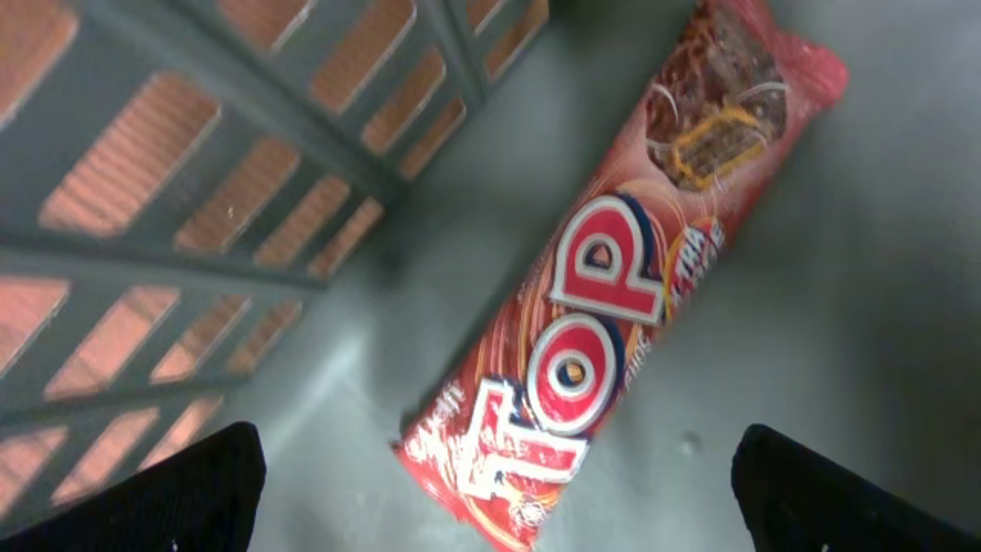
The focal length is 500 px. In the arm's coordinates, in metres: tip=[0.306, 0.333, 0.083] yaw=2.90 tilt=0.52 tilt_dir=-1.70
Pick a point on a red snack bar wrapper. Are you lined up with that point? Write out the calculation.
Red snack bar wrapper: pixel (495, 443)
Spot straight below the gripper: (500, 407)
Error right in the image ≈ -0.001 m
Error up in the image ≈ -0.011 m
Image right, in the arm's axes = (cos(yaw), sin(yaw)) = (cos(2.90), sin(2.90)) = (-0.971, 0.239)
Image up, in the arm's axes = (-sin(yaw), cos(yaw)) = (-0.239, -0.971)
Move = error right × image right + error up × image up = -0.001 × (-0.971, 0.239) + (-0.011) × (-0.239, -0.971) = (0.004, 0.010) m
Goal = tip + move = (0.306, 0.333) + (0.004, 0.010) = (0.310, 0.343) m
Length of the move = √(0.004² + 0.010²) = 0.011 m
Lined up (within 0.02 m)? 0.011 < 0.02, so yes
